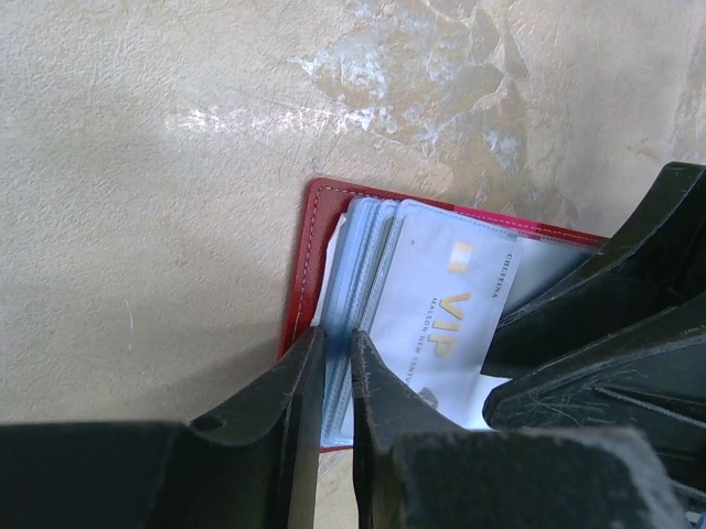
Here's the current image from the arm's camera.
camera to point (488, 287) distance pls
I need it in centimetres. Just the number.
16.3
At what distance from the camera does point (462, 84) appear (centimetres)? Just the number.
16.3
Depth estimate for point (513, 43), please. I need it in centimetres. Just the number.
17.1
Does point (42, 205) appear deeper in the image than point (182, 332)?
No
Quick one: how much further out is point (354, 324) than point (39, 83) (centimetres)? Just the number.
4.8
